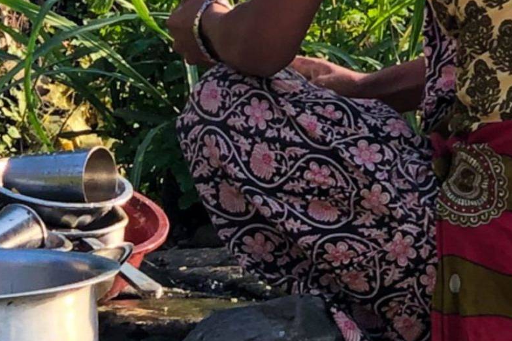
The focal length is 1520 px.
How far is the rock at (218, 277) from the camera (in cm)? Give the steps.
Edge pixels: (144, 270), (272, 290)
Actual size ≈ 26.7 cm
Size in pixels = √((272 - 144)² + (290 - 270)²) = 130 px
Distance = focal length · actual size / size in pixels = 1520 · 26.7 / 130 = 312.2 cm
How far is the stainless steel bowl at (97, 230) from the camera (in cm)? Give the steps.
Edge pixels: (55, 233), (124, 210)
Actual size ≈ 13.3 cm
Size in pixels = √((124 - 55)² + (233 - 210)²) = 73 px
Distance = focal length · actual size / size in pixels = 1520 · 13.3 / 73 = 276.9 cm
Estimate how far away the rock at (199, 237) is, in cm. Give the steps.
Edge pixels: (180, 244), (223, 244)
Actual size ≈ 9.8 cm
Size in pixels = 223 - 180 = 43 px
Distance = focal length · actual size / size in pixels = 1520 · 9.8 / 43 = 346.4 cm
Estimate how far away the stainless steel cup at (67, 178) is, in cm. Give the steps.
Edge pixels: (3, 186), (117, 172)
Actual size ≈ 21.5 cm
Size in pixels = √((117 - 3)² + (186 - 172)²) = 115 px
Distance = focal length · actual size / size in pixels = 1520 · 21.5 / 115 = 284.2 cm
